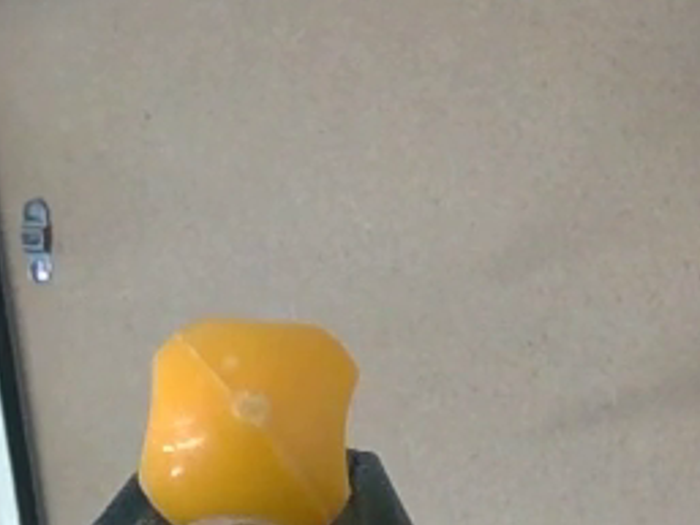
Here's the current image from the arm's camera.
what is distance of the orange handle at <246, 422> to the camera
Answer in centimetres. 11.4 cm.
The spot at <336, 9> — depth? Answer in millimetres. 279 mm.
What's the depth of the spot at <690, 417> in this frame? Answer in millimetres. 253 mm.
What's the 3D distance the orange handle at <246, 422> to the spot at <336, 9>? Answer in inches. 7.1 in.
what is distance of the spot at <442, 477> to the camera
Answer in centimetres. 27.9 cm.
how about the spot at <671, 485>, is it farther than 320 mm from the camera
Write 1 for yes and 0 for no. 0
